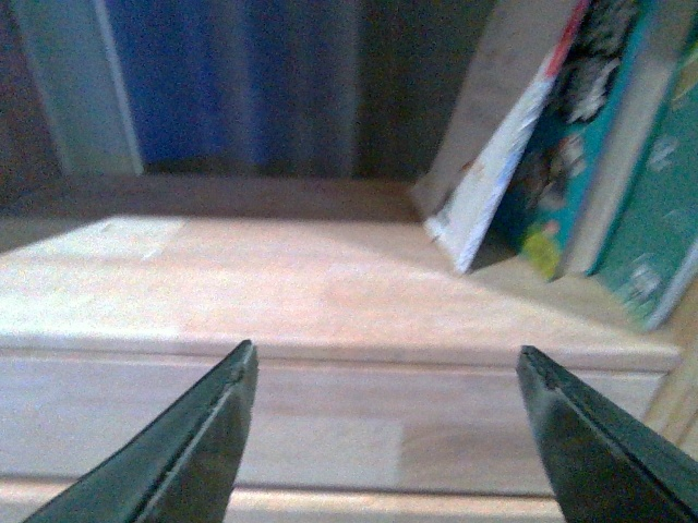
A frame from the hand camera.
> Checking: how far is the teal cover at column 654, row 218 from my camera right now in centimeters?
27.8
> Give the depth of the point at column 99, row 256 relative to the camera. Give it in centimeters.
35.5
> Where along the depth axis is the paperback at column 504, row 143, counting from the camera in centimeters?
30.3
> What is the distance between the camera and the point at column 494, row 44 in centimeters?
34.9
> what is distance of the point at column 695, row 218 to the camera
Give it in centimeters.
24.8
